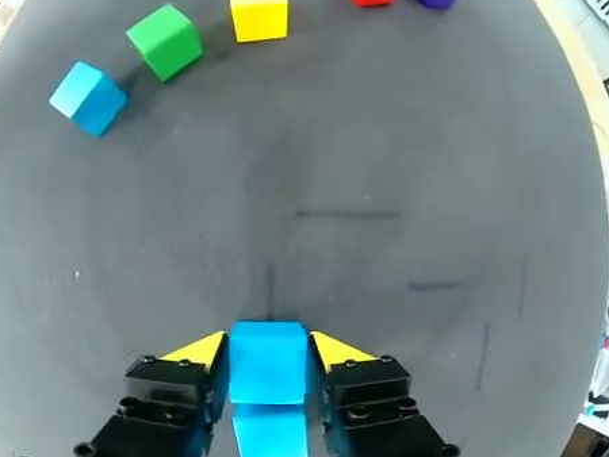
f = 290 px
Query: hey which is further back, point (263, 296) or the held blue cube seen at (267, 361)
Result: Point (263, 296)
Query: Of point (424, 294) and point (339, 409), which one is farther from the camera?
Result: Point (424, 294)
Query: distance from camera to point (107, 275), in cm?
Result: 12.3 centimetres
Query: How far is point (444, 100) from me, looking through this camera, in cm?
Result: 14.9 centimetres
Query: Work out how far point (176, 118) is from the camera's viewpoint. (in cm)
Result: 13.4 centimetres
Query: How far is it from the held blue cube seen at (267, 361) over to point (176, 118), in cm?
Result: 12.7 centimetres
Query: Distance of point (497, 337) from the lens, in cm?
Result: 13.9 centimetres
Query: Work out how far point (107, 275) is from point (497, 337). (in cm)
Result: 22.9 centimetres
